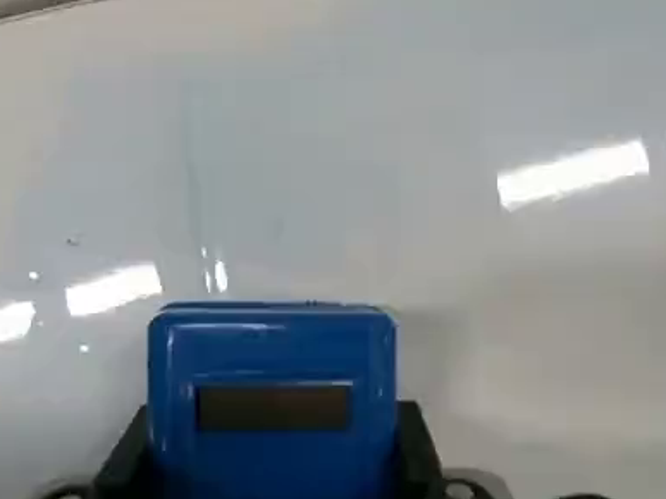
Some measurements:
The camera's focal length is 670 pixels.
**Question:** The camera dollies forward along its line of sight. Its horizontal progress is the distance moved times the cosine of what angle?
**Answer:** 84 degrees.

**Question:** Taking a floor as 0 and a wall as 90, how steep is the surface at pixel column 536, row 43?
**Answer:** 0 degrees.

